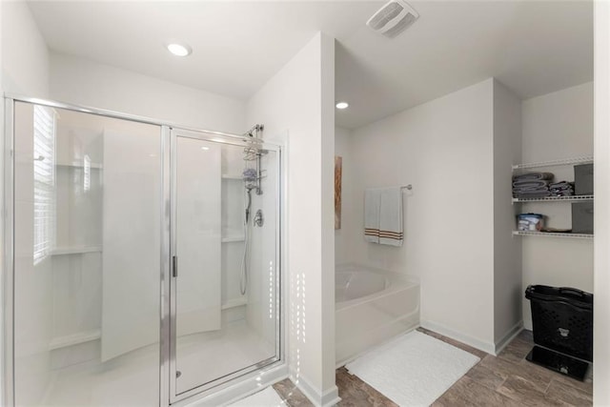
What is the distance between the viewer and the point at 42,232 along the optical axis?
5.04 ft

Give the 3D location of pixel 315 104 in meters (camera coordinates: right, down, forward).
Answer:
(0.07, -0.67, 1.72)

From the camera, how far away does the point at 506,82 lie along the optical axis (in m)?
2.31

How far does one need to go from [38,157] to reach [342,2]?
1.98 metres

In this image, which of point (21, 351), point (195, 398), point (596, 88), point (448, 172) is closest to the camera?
point (596, 88)

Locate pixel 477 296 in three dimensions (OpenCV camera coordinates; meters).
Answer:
(1.58, 0.86, 2.33)

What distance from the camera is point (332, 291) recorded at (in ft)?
5.72

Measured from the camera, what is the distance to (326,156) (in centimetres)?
171

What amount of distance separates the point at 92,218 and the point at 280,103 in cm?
165

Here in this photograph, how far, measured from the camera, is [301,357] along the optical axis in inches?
73.0

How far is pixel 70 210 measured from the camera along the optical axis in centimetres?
170

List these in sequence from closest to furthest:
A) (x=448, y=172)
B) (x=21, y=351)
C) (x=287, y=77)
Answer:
(x=21, y=351) < (x=287, y=77) < (x=448, y=172)

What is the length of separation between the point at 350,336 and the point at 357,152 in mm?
2413

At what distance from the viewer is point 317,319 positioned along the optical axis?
171 centimetres

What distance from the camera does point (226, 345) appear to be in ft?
7.06

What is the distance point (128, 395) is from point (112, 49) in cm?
244

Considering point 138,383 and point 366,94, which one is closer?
point 138,383

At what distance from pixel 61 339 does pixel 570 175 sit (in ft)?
14.2

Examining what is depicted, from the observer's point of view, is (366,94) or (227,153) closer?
(227,153)

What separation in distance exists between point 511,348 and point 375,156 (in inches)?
94.6

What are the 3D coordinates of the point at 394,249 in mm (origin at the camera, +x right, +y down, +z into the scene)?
(1088, 559, 3092)

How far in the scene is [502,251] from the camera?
7.65ft
